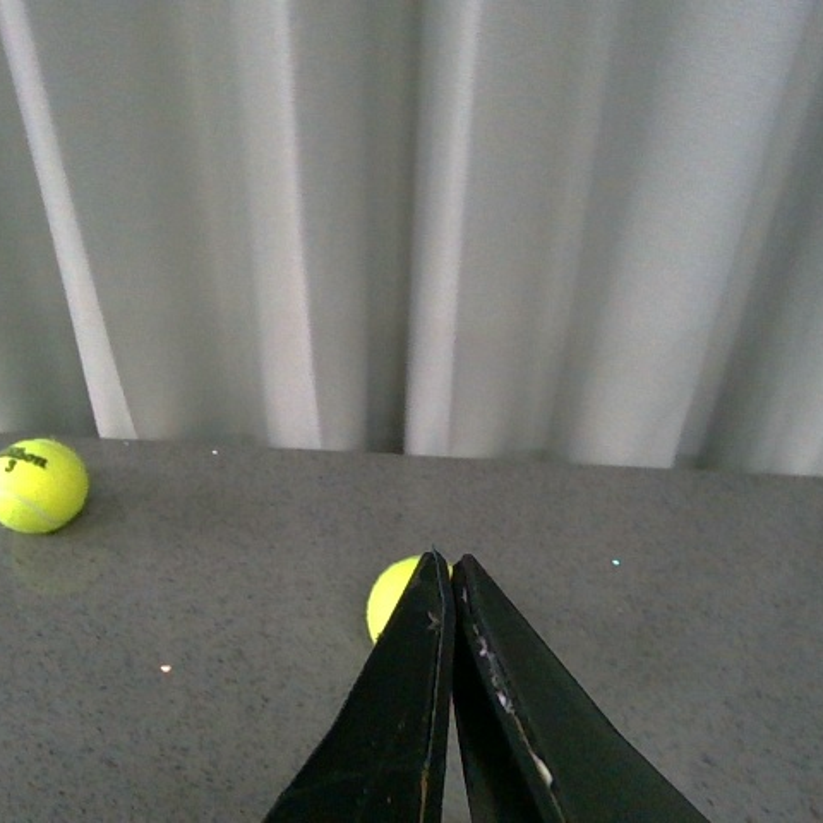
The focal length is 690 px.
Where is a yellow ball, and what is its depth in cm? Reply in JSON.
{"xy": [36, 480], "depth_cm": 48.6}
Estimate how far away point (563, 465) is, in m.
0.61
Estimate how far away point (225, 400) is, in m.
0.63
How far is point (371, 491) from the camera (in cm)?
57.3
